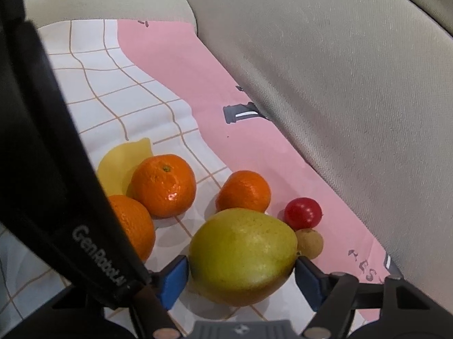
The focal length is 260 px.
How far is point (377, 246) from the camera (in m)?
0.27
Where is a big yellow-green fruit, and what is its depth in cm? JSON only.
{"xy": [243, 251], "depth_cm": 12.2}
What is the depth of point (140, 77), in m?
0.24
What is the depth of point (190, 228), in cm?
18.8
